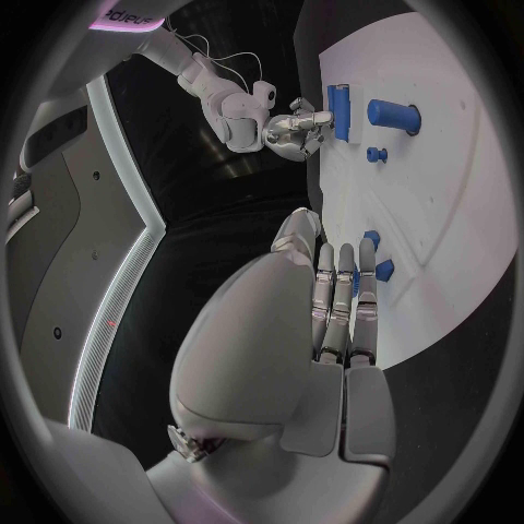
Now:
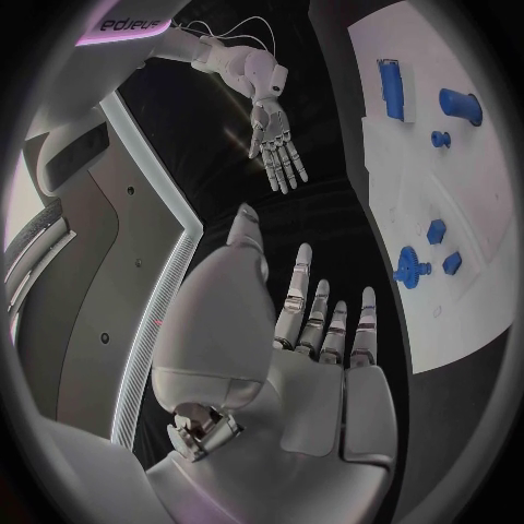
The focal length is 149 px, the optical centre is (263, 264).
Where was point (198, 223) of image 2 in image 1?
[160, 222]
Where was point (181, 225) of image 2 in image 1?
[143, 222]
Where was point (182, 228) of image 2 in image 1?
[144, 225]
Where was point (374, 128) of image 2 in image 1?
[328, 150]
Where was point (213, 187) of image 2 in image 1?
[179, 187]
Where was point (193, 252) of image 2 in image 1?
[153, 252]
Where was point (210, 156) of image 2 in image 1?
[180, 156]
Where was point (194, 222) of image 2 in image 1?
[157, 220]
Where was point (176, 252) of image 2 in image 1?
[135, 249]
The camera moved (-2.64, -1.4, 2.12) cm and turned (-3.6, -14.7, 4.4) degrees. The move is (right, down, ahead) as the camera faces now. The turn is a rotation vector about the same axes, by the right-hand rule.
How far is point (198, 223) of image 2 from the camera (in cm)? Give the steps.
Same point in image 1: (160, 222)
Lens distortion: too large to triangulate
Depth ≈ 168.1 cm
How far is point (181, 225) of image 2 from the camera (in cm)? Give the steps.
Same point in image 1: (143, 222)
Lens distortion: too large to triangulate
Depth ≈ 151.5 cm
